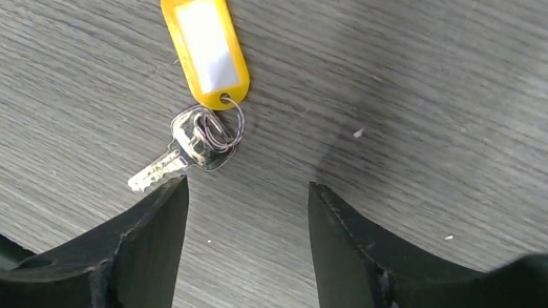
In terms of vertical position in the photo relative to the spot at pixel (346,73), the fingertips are further down.
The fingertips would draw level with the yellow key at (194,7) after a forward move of 41 millimetres.
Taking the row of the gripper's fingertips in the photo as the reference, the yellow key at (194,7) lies above it.
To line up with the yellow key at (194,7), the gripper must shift left.
